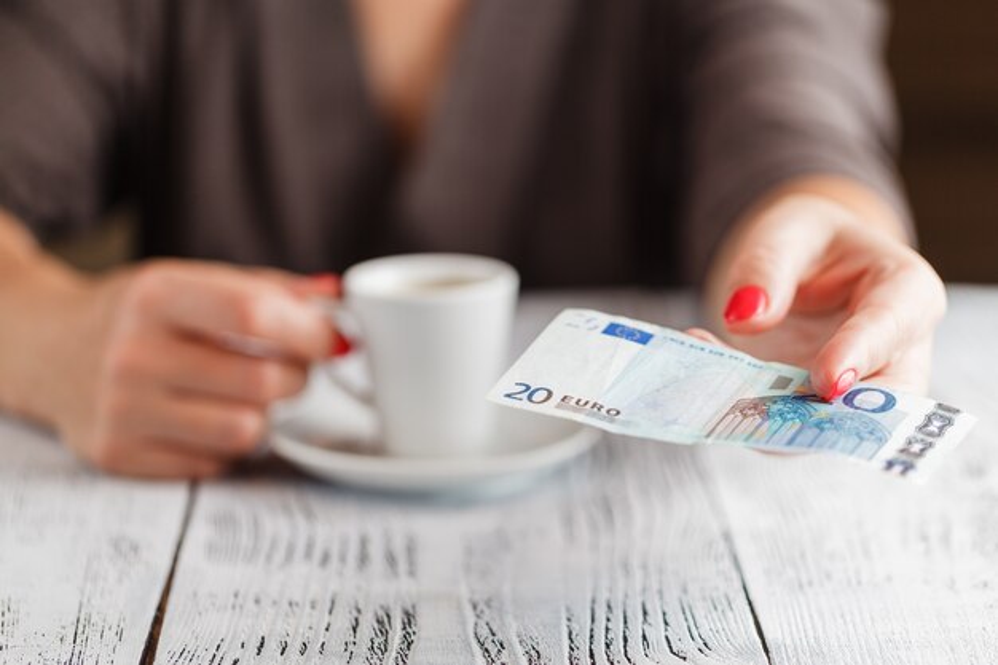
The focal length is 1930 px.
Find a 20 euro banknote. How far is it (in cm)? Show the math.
Location: (719, 396)
Endpoints: (518, 362), (958, 439)
Apparent size = √((958 - 518)² + (439 - 362)²) = 447 px
True size ≈ 13.2 cm
Distance = focal length · true size / apparent size = 1930 · 13.2 / 447 = 57.0 cm
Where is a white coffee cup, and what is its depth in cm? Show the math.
Location: (431, 346)
Endpoints: (424, 254), (439, 455)
Apparent size = √((439 - 424)² + (455 - 254)²) = 202 px
True size ≈ 7.2 cm
Distance = focal length · true size / apparent size = 1930 · 7.2 / 202 = 68.8 cm
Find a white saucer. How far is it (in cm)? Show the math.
Location: (434, 474)
Endpoints: (281, 455), (597, 439)
Apparent size = √((597 - 281)² + (455 - 439)²) = 316 px
True size ≈ 11.1 cm
Distance = focal length · true size / apparent size = 1930 · 11.1 / 316 = 67.8 cm
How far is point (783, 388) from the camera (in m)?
0.580
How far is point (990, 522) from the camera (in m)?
0.650
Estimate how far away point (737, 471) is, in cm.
70.4
